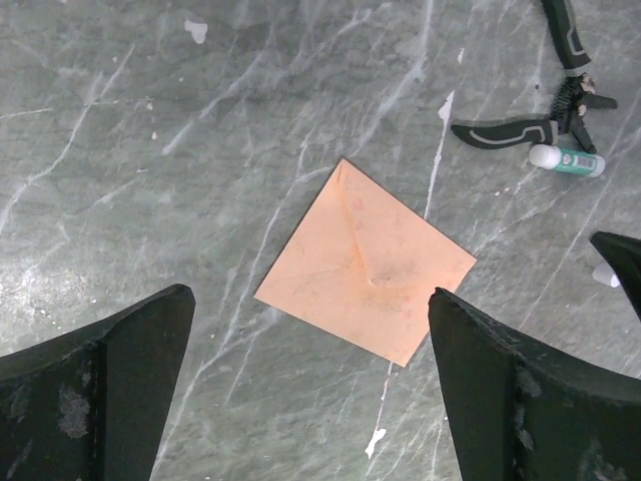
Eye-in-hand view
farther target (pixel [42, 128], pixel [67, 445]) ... pixel [42, 128]
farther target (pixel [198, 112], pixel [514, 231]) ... pixel [514, 231]
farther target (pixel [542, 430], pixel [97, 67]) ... pixel [97, 67]
